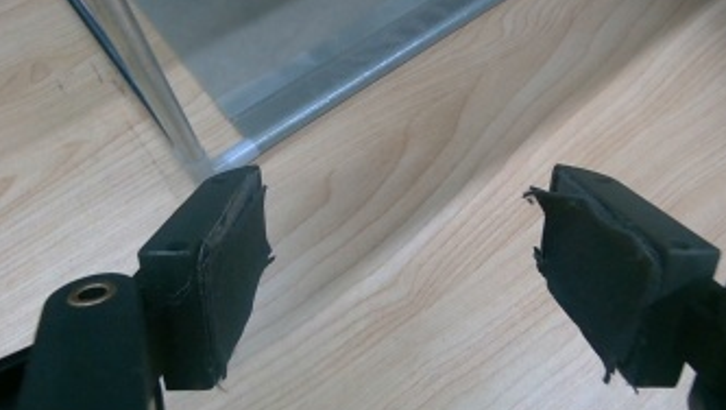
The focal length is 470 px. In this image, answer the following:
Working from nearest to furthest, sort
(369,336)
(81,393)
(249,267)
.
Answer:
1. (81,393)
2. (249,267)
3. (369,336)

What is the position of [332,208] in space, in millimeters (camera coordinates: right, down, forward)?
(-15, 2, 240)

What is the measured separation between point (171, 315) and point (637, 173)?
0.252m

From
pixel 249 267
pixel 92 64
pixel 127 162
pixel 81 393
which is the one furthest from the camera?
pixel 92 64

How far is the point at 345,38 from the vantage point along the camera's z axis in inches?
11.27

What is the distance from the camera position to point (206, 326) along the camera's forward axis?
0.078 metres

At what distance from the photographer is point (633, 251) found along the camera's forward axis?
0.077m

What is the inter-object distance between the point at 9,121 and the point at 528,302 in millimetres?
287

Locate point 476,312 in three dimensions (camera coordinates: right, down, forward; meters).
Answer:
(0.053, 0.050, 0.218)

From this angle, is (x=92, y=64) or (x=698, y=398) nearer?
(x=698, y=398)

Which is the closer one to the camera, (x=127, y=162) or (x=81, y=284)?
(x=81, y=284)

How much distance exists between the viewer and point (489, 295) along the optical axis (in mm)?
222

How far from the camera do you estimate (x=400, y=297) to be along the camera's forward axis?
0.221 m

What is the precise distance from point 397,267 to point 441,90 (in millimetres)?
110

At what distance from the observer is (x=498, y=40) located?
0.289 metres

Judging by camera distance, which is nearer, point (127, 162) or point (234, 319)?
point (234, 319)

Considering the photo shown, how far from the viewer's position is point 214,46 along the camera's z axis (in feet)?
0.926

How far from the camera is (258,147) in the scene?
24.7 cm

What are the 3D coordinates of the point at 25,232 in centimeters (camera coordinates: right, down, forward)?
(-16.4, 1.3, 23.3)

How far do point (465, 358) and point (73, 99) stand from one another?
250 millimetres

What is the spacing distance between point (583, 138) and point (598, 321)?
0.198m

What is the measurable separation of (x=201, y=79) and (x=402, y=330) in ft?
0.587

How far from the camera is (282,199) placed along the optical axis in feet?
0.793
